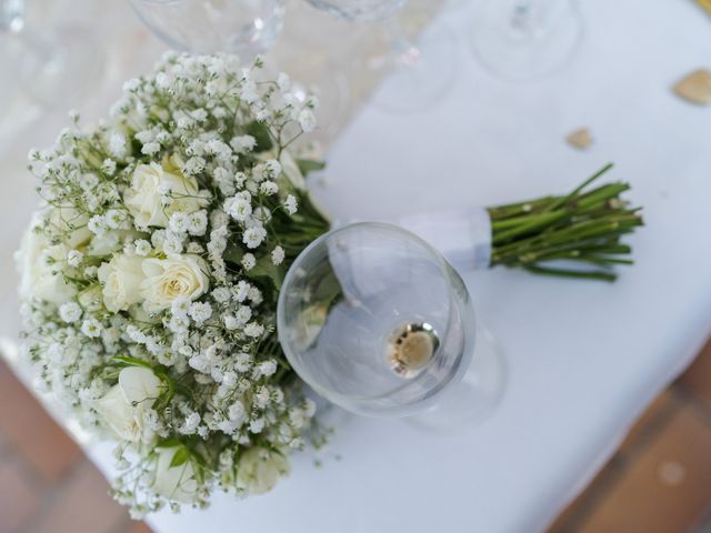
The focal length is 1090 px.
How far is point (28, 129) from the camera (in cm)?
73.0
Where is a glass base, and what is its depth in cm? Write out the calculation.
Position in the image: (469, 391)
Edges: (437, 432), (500, 350)
Apparent span = sqrt((500 - 437)^2 + (432 - 350)^2) = 103 px
Physical span ≈ 5.8 cm
Depth = focal length * physical span / apparent span = 1090 * 5.8 / 103 = 61.4 cm
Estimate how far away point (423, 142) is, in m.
0.659
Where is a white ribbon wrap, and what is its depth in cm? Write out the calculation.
Position in the image: (449, 234)
Edges: (336, 220), (490, 243)
Apparent span = sqrt((490 - 336)^2 + (243 - 220)^2) = 156 px
Physical span ≈ 8.6 cm
Depth = focal length * physical span / apparent span = 1090 * 8.6 / 156 = 60.1 cm
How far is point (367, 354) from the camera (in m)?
0.564
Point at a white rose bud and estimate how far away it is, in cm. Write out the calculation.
Position in the image: (156, 193)
Edges: (123, 198), (203, 199)
Apparent span = sqrt((203 - 123)^2 + (199 - 198)^2) = 80 px
Physical span ≈ 3.8 cm
Depth = focal length * physical span / apparent span = 1090 * 3.8 / 80 = 51.8 cm
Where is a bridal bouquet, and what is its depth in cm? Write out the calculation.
Position in the image: (210, 277)
Edges: (23, 343), (623, 188)
Apparent span = sqrt((623 - 23)^2 + (343 - 188)^2) = 620 px
Physical span ≈ 30.4 cm
Depth = focal length * physical span / apparent span = 1090 * 30.4 / 620 = 53.4 cm
